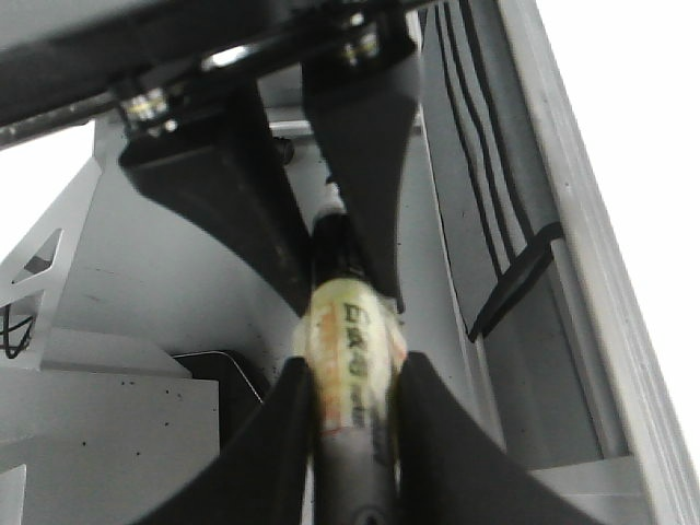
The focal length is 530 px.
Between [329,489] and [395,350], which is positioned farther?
[395,350]

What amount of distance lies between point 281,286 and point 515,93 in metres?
0.322

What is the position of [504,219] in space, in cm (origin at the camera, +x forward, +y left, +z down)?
(44.0, -12.3, -2.6)

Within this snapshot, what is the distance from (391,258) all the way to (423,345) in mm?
960

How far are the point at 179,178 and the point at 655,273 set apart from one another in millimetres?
198

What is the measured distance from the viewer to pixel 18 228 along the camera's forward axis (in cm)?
39.2

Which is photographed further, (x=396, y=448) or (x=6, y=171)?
(x=6, y=171)

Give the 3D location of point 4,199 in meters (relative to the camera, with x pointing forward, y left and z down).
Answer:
(0.393, 0.254, -0.037)

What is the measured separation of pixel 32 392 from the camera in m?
0.493

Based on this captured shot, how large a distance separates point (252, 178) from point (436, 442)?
0.059 m

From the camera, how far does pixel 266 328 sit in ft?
3.576

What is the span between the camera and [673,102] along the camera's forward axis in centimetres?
22.7

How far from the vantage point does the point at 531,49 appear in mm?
288

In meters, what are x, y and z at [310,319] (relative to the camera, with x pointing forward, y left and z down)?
(0.122, 0.010, 0.016)

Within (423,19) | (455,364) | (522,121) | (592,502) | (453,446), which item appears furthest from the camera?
(455,364)

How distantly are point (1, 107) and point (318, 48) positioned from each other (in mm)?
58

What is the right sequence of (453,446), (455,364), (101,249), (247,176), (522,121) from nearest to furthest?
1. (453,446)
2. (247,176)
3. (522,121)
4. (455,364)
5. (101,249)

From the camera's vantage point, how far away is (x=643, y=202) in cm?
23.0

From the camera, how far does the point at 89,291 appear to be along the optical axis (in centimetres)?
111.0

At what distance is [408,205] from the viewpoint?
1.192m

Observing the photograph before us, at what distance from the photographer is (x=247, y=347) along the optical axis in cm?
107.3

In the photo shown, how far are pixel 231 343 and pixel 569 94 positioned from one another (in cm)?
92.1

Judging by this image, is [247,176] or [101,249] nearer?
[247,176]
